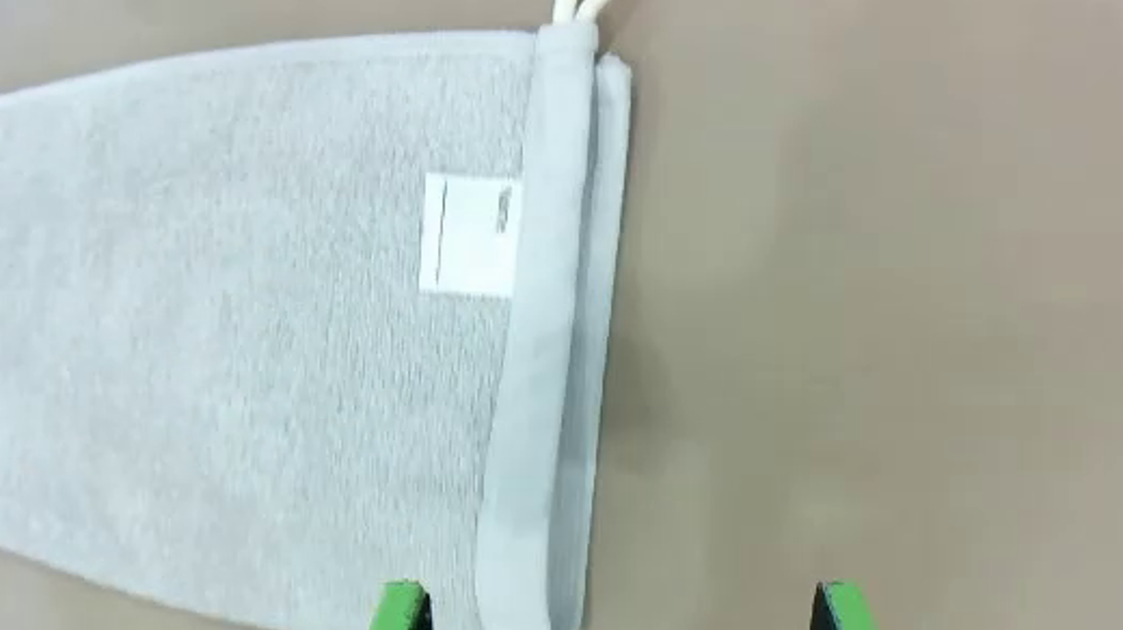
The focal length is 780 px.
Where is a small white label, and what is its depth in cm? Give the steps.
Location: (469, 236)
Edge pixels: (464, 293), (474, 177)
Size in the image = sqrt((474 - 464)^2 + (293 - 177)^2) = 116 px
Real size ≈ 3.2 cm
Distance = focal length * real size / size in the image = 780 * 3.2 / 116 = 21.5 cm
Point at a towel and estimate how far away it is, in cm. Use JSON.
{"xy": [238, 374], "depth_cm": 22.3}
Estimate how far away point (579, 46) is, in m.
0.196
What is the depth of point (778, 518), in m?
0.206
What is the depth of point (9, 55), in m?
0.228
